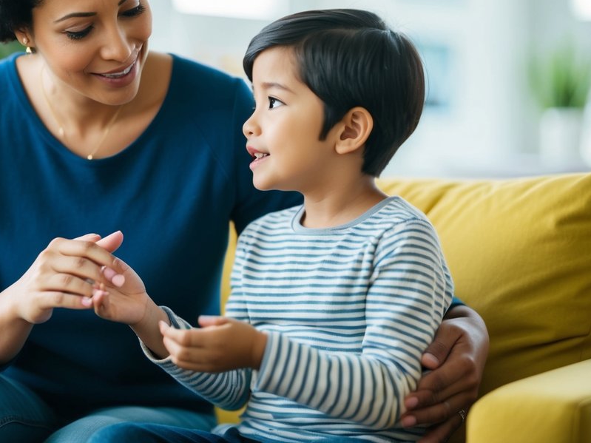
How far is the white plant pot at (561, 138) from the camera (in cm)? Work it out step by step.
Edges: (561, 108), (561, 169)
Actual size ≈ 27.3 cm
Apparent size = 169 - 108 = 61 px
Focal length ≈ 920 px
Depth = focal length · actual size / apparent size = 920 · 27.3 / 61 = 411.7 cm
